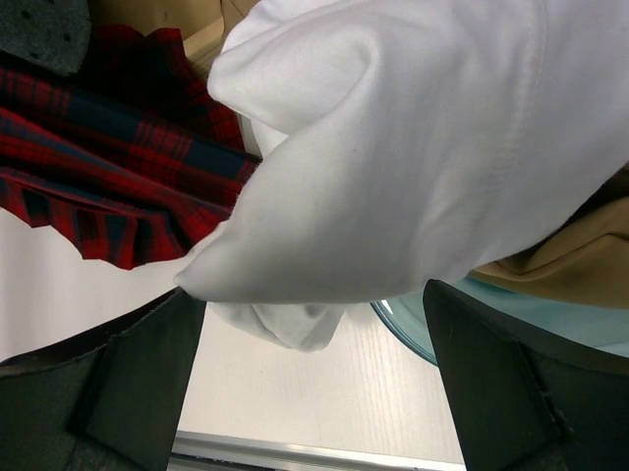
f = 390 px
Query: Suppose a half-photo thumbnail must include the part of the white cloth seen at [433, 134]. Which half, right or left, should it show?
Result: right
Query: Laying a cloth over one half of the frame, right or left, which half leaves the part of the white cloth seen at [433, 134] uncovered?
Result: left
